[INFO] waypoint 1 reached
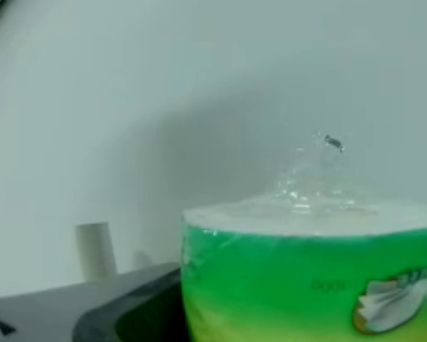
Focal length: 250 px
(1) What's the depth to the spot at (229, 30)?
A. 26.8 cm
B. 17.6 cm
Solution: A. 26.8 cm
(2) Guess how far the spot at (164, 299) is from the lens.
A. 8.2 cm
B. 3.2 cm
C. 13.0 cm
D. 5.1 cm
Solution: A. 8.2 cm
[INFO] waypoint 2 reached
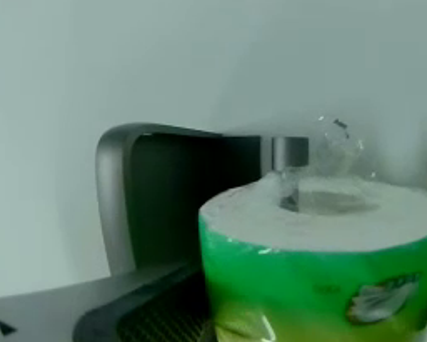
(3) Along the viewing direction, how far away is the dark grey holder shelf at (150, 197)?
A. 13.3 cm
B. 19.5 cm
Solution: A. 13.3 cm
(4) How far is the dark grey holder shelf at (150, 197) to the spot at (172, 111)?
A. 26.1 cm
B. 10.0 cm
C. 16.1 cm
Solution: B. 10.0 cm
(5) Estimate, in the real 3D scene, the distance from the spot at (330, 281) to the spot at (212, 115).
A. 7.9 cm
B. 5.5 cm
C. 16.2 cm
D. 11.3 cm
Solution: C. 16.2 cm
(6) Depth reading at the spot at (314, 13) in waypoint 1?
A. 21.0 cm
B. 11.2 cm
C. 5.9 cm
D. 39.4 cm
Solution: A. 21.0 cm
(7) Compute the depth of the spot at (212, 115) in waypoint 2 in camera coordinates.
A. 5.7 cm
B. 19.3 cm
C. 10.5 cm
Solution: B. 19.3 cm
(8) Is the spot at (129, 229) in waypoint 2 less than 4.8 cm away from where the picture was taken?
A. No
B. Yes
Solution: A. No
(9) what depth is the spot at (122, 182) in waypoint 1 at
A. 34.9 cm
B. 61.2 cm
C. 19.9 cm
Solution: A. 34.9 cm
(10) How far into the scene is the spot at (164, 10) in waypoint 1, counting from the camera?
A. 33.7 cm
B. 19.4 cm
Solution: A. 33.7 cm
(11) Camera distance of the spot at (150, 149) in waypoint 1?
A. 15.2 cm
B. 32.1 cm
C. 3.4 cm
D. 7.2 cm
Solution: B. 32.1 cm
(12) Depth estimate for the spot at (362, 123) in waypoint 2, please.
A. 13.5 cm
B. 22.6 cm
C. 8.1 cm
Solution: A. 13.5 cm
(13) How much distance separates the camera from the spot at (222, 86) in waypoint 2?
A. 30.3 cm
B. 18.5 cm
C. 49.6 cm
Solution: B. 18.5 cm
